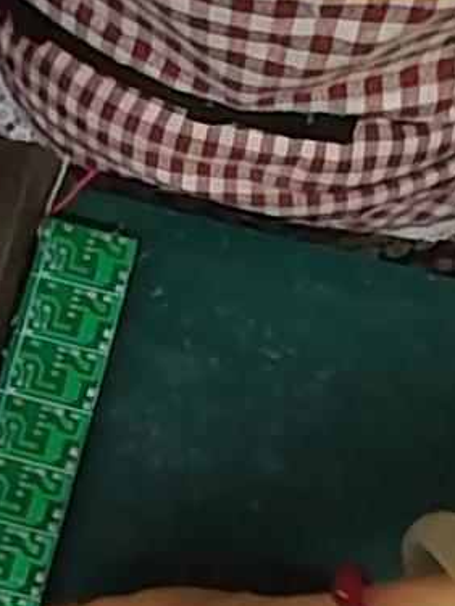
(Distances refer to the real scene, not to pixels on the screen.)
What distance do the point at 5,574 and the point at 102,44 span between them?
0.159 meters

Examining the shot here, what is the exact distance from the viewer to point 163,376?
0.986 feet

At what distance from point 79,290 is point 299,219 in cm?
10.4

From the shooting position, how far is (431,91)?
27.5 centimetres

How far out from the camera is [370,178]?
0.358 m

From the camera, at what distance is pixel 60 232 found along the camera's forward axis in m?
0.295

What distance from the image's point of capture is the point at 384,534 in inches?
11.47

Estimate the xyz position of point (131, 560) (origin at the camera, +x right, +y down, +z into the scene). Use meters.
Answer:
(-0.030, 0.080, 0.285)

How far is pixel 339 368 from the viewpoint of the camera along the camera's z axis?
1.000 feet

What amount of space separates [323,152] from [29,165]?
111mm

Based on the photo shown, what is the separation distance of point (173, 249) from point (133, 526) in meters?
0.092

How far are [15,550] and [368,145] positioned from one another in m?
0.189

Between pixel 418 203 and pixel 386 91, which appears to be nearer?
pixel 386 91

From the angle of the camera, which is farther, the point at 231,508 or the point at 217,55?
the point at 231,508

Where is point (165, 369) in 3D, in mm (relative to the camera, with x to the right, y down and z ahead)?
(-20, 22, 301)

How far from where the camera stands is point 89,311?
29.1cm

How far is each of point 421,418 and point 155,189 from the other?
0.137 metres

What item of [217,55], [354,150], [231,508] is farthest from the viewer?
[354,150]

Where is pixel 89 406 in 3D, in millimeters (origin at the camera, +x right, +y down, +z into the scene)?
(-42, 32, 284)

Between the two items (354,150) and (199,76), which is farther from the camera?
(354,150)

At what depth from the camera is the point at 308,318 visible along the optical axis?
309 mm

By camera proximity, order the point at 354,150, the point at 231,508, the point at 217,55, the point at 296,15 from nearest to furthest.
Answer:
1. the point at 296,15
2. the point at 217,55
3. the point at 231,508
4. the point at 354,150

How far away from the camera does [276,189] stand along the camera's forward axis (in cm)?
35.5
